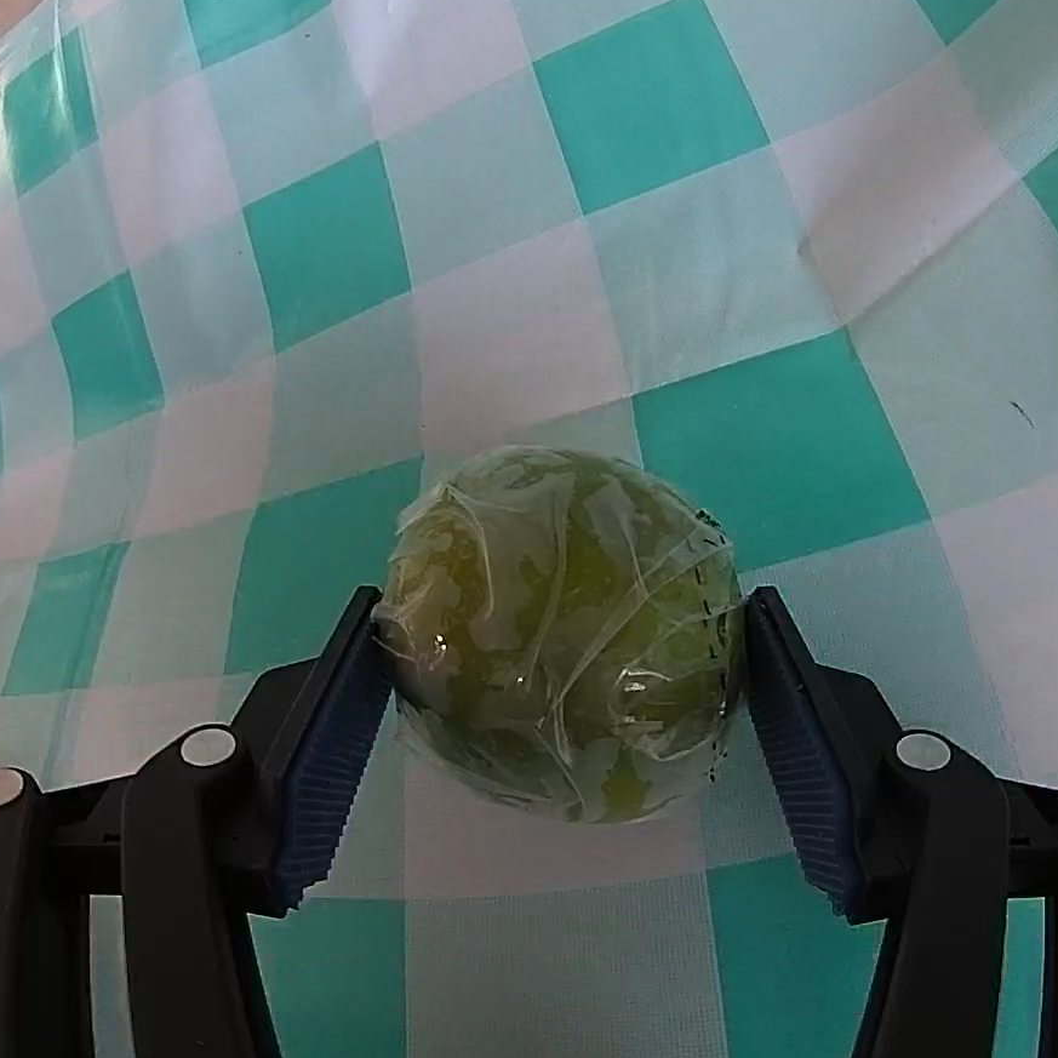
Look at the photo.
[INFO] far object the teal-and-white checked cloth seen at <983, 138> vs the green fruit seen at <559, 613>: the teal-and-white checked cloth
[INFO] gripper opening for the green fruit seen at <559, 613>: 5.2 cm
